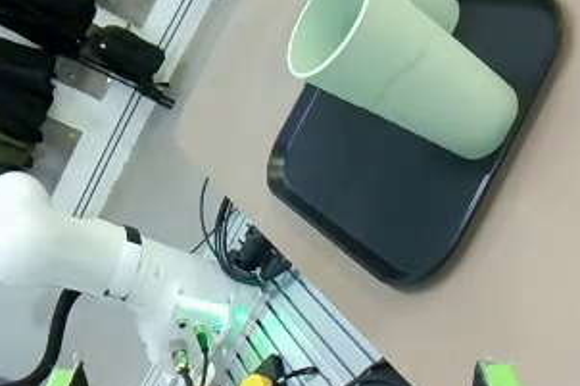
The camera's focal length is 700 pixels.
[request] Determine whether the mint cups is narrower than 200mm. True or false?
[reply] true
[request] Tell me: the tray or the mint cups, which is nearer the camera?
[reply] the mint cups
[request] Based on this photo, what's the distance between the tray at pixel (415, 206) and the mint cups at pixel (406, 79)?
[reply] 146mm
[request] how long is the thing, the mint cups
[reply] 172mm
